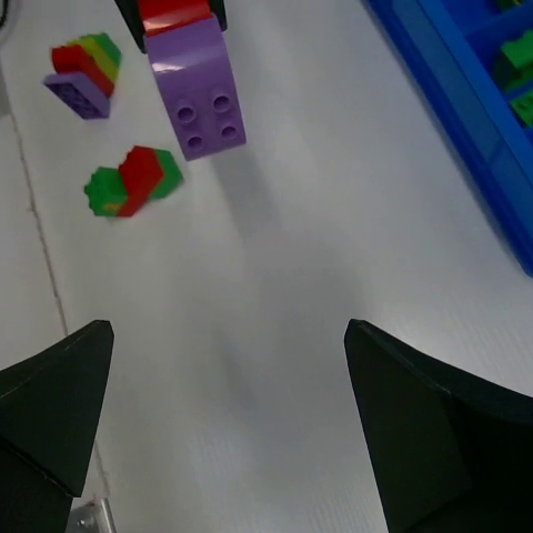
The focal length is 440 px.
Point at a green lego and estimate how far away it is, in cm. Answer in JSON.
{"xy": [524, 58], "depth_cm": 30.5}
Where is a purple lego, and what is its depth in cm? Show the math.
Location: (189, 58)
Opposite edges: (179, 27), (219, 151)
Span in the image = sqrt((219 - 179)**2 + (151 - 27)**2) = 130 px
Real span ~ 5.2 cm
Distance = focal length * real span / span in the image = 440 * 5.2 / 130 = 17.6 cm
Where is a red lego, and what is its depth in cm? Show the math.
Location: (68, 58)
Opposite edges: (52, 51), (110, 79)
Span in the image = sqrt((110 - 52)**2 + (79 - 51)**2) = 64 px
Real span ~ 5.8 cm
Distance = focal length * real span / span in the image = 440 * 5.8 / 64 = 39.9 cm
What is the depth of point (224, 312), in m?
0.366
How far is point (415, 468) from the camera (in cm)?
9.5
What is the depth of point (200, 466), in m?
0.343
